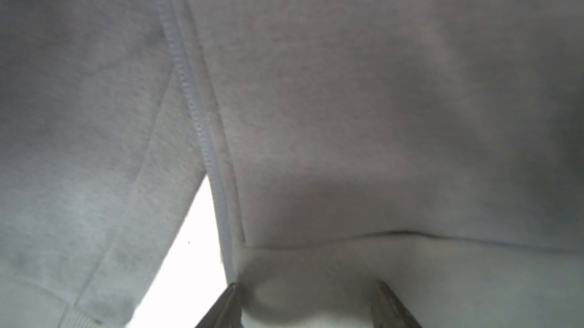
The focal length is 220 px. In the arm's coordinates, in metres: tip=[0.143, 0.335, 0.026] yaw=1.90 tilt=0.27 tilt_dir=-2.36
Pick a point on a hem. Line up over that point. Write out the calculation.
Hem: pixel (338, 263)
Where the gripper would land: (304, 293)
Offset right in the image ≈ 0.014 m
Offset up in the image ≈ 0.017 m
Image right, in the arm's axes = (cos(yaw), sin(yaw)) = (cos(1.90), sin(1.90)) = (-0.323, 0.946)
Image up, in the arm's axes = (-sin(yaw), cos(yaw)) = (-0.946, -0.323)
Move = offset right × image right + offset up × image up = 0.014 × (-0.323, 0.946) + 0.017 × (-0.946, -0.323) = (-0.021, 0.008) m
Goal = tip + move = (0.143, 0.335) + (-0.021, 0.008) = (0.122, 0.343) m
Distance to move = √((-0.021)² + 0.008²) = 0.022 m
Already lined up (within 0.02 m)? 0.022 ≥ 0.02, so no
